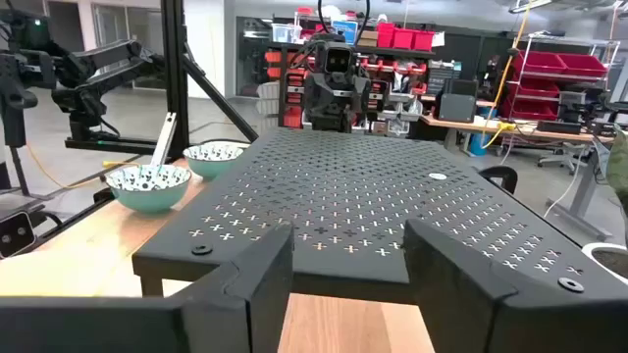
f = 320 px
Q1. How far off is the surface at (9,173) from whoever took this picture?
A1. 2.30 metres

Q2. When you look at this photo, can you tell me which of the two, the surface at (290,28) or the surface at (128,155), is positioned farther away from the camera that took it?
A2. the surface at (290,28)

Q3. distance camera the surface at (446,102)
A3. 2.25 metres

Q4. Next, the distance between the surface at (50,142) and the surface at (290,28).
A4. 2.74 metres

